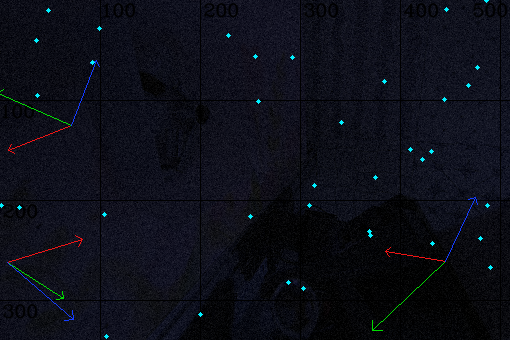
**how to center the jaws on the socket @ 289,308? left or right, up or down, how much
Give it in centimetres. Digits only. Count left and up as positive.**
(-0.3, -0.2)

